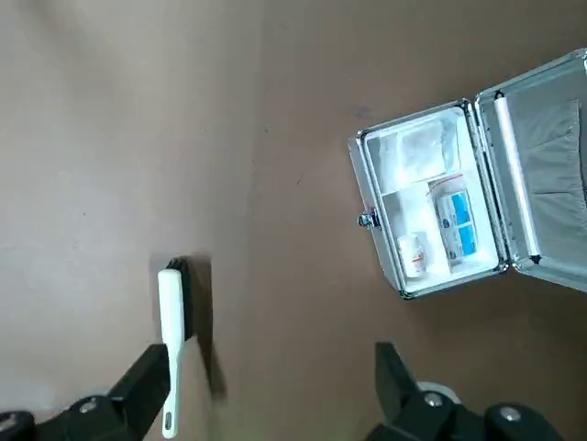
The axial distance from the jaws to the open silver metal case at <449, 220> is fourteen inches.
To face the open silver metal case at <449, 220> head-on, the arm should shift in its camera frame up.
Relative to my fingers, the open silver metal case at <449, 220> is on my right.
